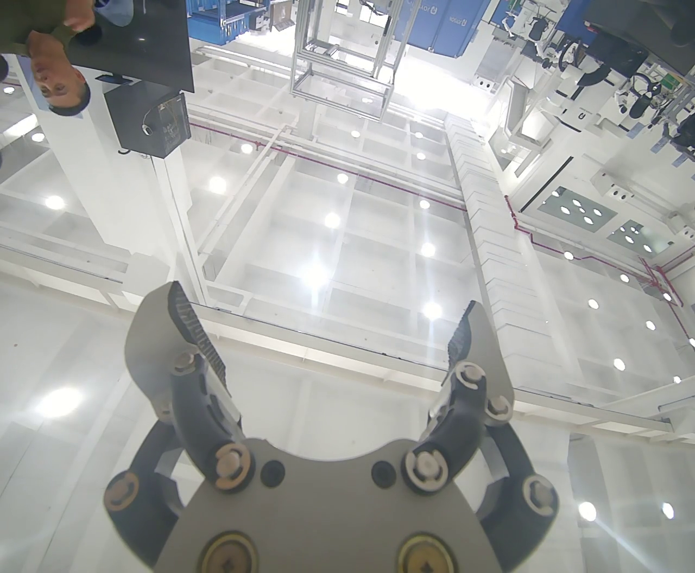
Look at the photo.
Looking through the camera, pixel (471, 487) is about 8 ft away.
